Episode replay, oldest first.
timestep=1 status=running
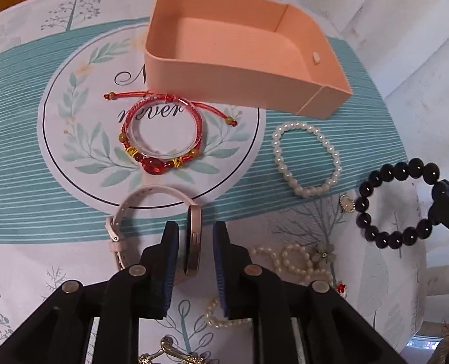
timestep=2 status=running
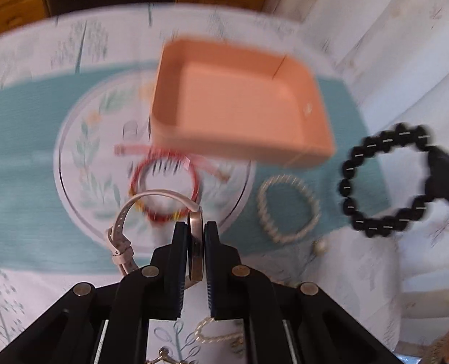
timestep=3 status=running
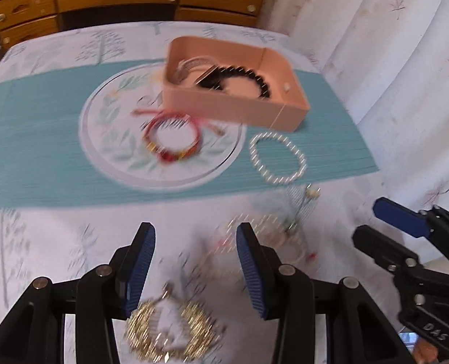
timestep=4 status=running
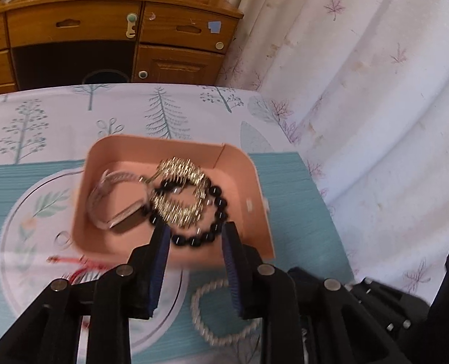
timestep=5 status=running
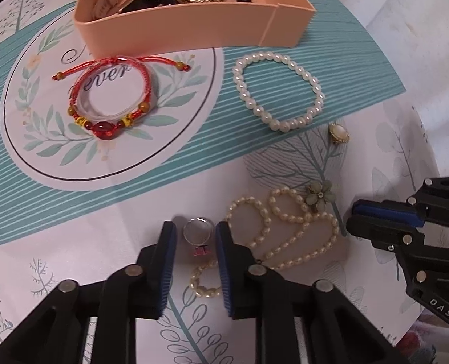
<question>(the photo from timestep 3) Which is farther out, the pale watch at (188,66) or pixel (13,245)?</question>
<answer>That would be the pale watch at (188,66).</answer>
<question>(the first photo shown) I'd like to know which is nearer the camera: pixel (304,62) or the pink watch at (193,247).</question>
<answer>the pink watch at (193,247)</answer>
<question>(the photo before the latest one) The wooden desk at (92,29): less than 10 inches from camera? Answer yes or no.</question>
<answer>No</answer>
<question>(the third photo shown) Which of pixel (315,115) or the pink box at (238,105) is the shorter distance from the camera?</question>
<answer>The pink box at (238,105).</answer>
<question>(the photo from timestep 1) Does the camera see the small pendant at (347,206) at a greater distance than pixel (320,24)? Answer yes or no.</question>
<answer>No</answer>
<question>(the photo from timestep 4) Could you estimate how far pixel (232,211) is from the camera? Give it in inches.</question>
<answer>Roughly 10.3 inches.</answer>
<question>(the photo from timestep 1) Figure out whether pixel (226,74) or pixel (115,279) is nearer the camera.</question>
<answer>Should be pixel (115,279).</answer>
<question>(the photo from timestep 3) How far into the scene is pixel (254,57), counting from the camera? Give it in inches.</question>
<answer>About 12.3 inches from the camera.</answer>
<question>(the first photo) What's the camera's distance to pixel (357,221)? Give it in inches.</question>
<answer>Close to 7.4 inches.</answer>
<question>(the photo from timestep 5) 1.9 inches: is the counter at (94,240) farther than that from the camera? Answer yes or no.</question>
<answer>Yes</answer>
